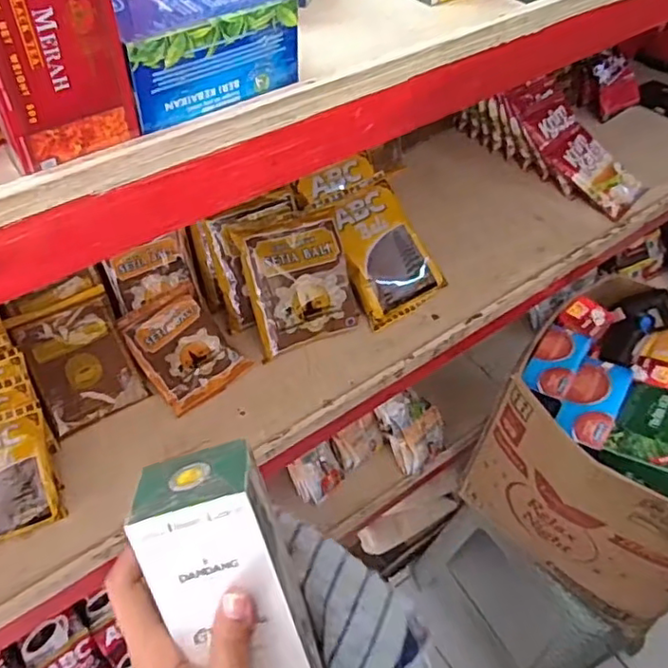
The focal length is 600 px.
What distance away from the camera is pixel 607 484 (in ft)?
2.552

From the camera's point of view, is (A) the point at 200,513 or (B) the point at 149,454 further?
(B) the point at 149,454

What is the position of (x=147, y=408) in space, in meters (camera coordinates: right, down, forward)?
(-0.212, 0.082, 0.678)

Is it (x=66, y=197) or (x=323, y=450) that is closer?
(x=66, y=197)

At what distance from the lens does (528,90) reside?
0.956m

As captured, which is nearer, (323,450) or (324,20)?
(324,20)

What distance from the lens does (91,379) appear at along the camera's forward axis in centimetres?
66.9

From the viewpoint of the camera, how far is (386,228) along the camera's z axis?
2.563ft

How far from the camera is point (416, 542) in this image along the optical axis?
1.434 m

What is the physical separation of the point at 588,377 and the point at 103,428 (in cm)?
61.7

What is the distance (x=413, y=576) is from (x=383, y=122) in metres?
1.267

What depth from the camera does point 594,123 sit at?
1.106 metres

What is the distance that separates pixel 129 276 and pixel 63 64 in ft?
1.506

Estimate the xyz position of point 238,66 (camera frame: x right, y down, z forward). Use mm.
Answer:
(-56, -156, 332)

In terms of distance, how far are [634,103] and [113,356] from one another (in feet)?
3.303

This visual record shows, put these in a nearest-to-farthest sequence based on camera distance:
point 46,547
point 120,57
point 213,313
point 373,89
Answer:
point 120,57, point 373,89, point 46,547, point 213,313

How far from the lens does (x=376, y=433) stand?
1.074 m

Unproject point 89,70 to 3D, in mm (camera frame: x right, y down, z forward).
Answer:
(-120, -130, 275)

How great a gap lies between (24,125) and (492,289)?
66.0 cm

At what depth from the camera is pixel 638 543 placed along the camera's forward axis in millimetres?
819

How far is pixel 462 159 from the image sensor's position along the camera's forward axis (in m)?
1.002

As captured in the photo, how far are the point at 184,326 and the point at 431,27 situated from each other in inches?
17.28

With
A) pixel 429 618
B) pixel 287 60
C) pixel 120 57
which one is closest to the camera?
pixel 120 57
